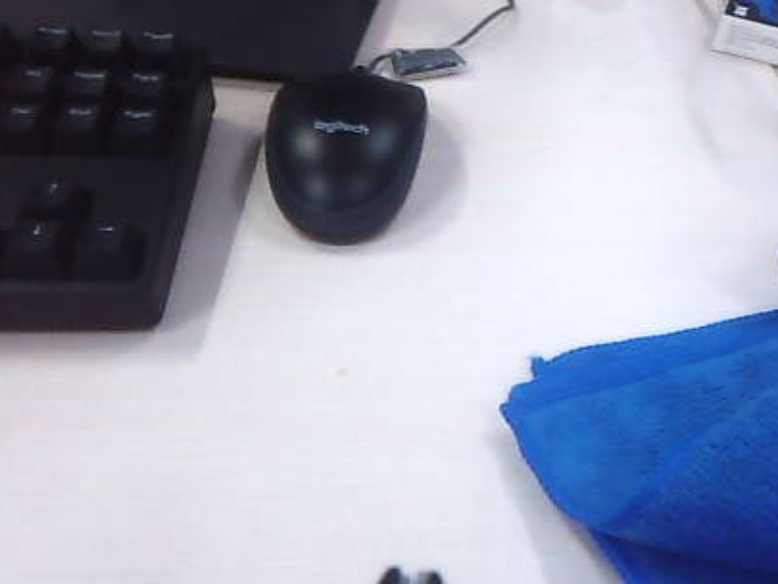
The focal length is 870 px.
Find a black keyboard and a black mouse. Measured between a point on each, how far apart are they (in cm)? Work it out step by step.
Black keyboard: at (33, 158), depth: about 29.9 cm
Black mouse: at (346, 135), depth: about 32.4 cm
Gap in the image plane: about 10.3 cm
Depth gap = 32.4 - 29.9 = 2.5 cm
Total distance = sqrt(gap in the image plane^2 + depth gap^2) = sqrt(10.3^2 + 2.5^2) = 10.6 cm
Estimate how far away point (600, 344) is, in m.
0.290
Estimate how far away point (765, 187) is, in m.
0.391
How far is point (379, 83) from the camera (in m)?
0.364
